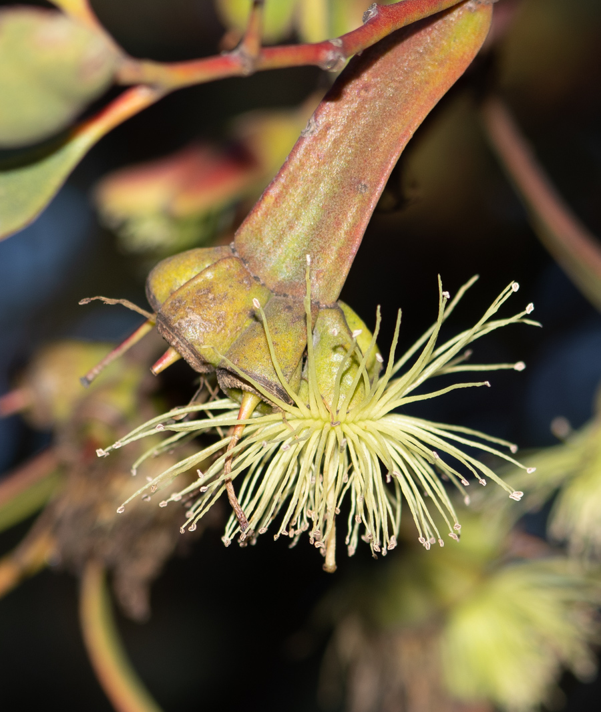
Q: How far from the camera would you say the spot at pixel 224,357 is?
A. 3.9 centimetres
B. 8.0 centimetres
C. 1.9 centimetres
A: B. 8.0 centimetres
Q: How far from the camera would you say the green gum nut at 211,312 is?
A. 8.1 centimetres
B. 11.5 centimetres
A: A. 8.1 centimetres
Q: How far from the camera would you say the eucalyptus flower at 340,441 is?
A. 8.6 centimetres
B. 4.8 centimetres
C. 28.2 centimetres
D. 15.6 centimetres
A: A. 8.6 centimetres
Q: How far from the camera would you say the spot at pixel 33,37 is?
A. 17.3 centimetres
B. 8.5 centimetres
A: B. 8.5 centimetres
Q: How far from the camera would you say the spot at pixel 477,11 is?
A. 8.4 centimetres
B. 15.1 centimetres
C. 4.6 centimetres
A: A. 8.4 centimetres
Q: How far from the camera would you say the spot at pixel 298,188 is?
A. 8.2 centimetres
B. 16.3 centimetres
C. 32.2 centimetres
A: A. 8.2 centimetres
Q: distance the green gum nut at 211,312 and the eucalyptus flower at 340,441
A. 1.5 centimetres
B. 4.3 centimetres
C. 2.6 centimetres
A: A. 1.5 centimetres
